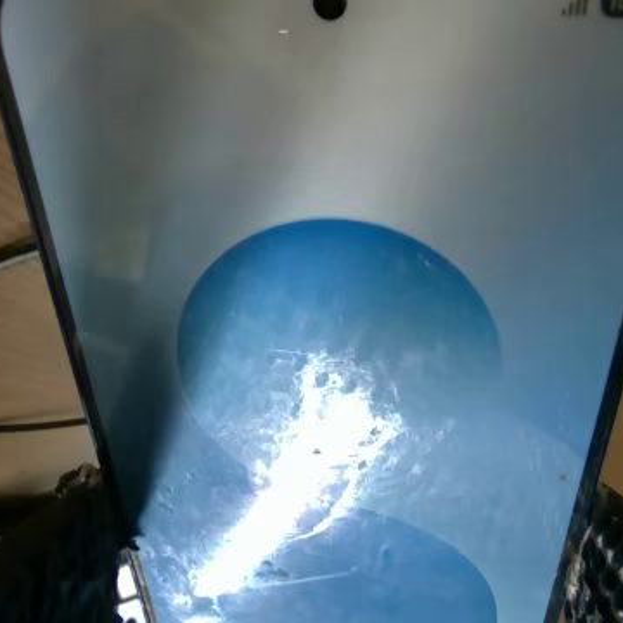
How far apart are the fingertips and the phone?
[A] 56 mm
[B] 30 mm
-> A
